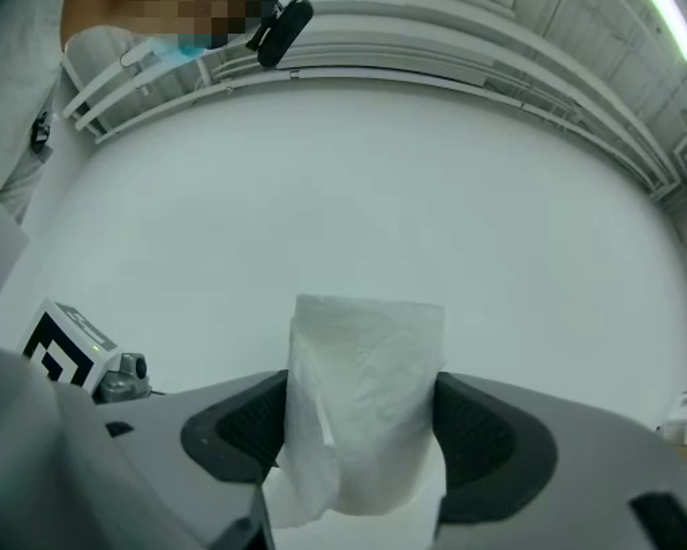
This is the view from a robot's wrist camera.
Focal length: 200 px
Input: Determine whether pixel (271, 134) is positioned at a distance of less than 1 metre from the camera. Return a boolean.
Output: True
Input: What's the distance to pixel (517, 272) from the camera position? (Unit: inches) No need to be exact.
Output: Its depth is about 18 inches.
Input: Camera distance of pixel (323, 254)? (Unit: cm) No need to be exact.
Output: 49 centimetres or so.
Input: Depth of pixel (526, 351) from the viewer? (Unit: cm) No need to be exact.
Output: Around 38 centimetres.
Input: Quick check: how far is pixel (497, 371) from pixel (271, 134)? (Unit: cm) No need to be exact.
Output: About 107 centimetres, straight-line.
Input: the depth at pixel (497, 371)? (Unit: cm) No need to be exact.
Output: Maybe 37 centimetres.
